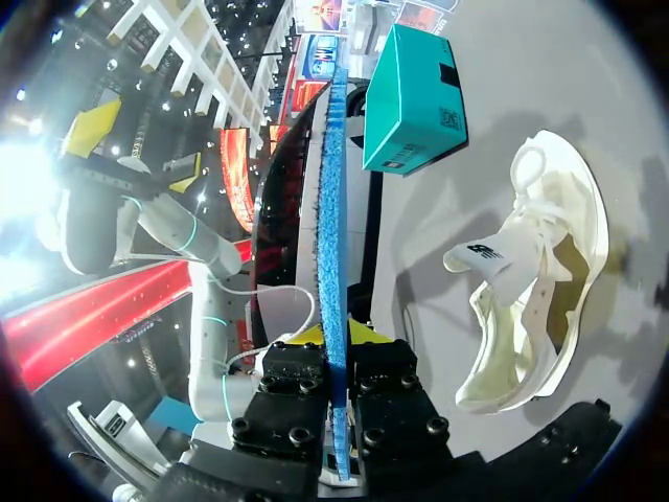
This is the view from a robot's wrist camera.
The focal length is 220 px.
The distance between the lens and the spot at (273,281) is 271.5 cm.
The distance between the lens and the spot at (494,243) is 12.3 cm.
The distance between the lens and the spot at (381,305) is 85.7 cm.
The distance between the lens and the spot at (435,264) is 46.4 cm.
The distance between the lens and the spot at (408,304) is 59.6 cm.
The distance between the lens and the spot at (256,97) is 564.9 cm.
